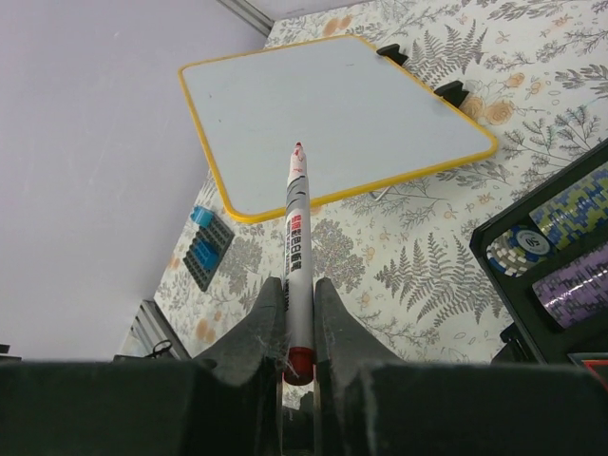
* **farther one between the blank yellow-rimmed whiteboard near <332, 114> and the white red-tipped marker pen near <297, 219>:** the blank yellow-rimmed whiteboard
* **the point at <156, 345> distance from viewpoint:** 34 inches
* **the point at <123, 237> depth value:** 37 inches
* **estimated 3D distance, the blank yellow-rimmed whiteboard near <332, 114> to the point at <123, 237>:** 26 inches
